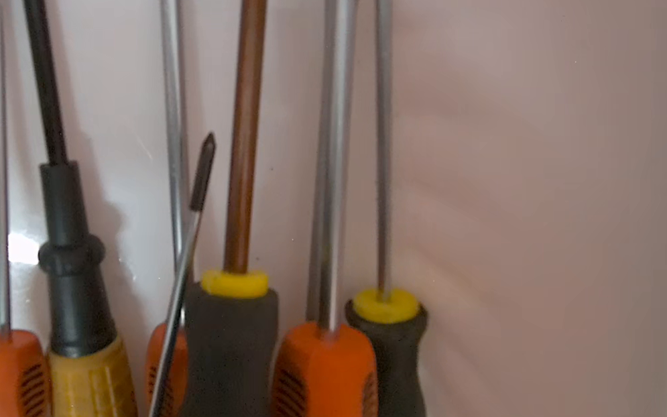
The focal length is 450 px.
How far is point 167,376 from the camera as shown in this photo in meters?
0.106

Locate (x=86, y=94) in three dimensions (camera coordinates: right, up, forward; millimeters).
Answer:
(-56, 25, 94)

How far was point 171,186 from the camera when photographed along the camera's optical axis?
103 mm

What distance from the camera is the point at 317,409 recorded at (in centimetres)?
9.9

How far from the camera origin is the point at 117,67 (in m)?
0.096

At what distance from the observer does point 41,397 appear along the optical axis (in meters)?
0.097

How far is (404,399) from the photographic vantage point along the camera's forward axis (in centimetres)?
12.4

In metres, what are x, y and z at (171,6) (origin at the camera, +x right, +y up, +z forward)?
(-0.036, 0.041, 0.095)

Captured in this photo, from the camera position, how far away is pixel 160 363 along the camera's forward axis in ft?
0.346

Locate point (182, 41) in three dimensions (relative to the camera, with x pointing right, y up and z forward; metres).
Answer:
(-0.034, 0.035, 0.098)

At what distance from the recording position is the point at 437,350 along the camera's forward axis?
0.463ft

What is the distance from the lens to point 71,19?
9.1 cm
